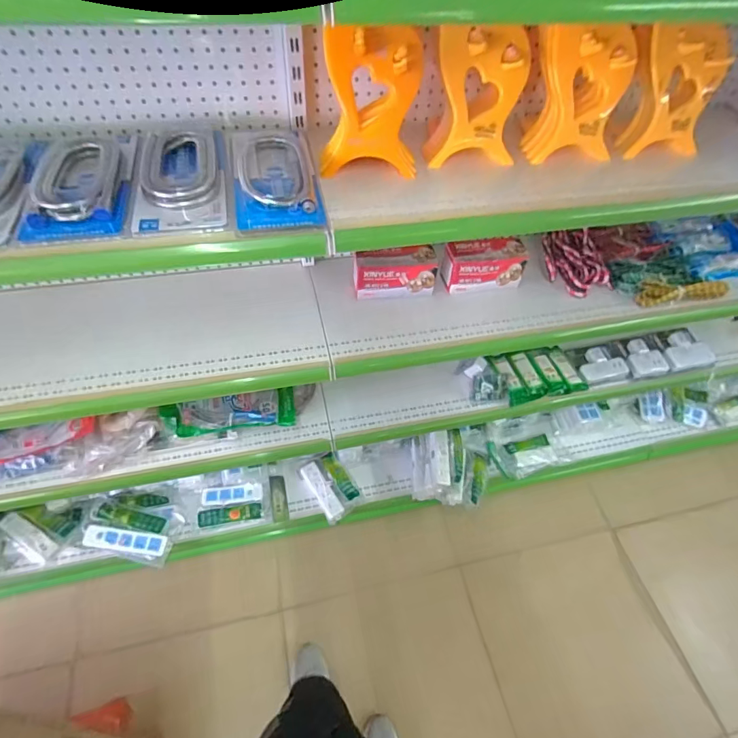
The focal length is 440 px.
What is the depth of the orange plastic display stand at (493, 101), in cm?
78.8
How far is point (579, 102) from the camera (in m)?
0.757
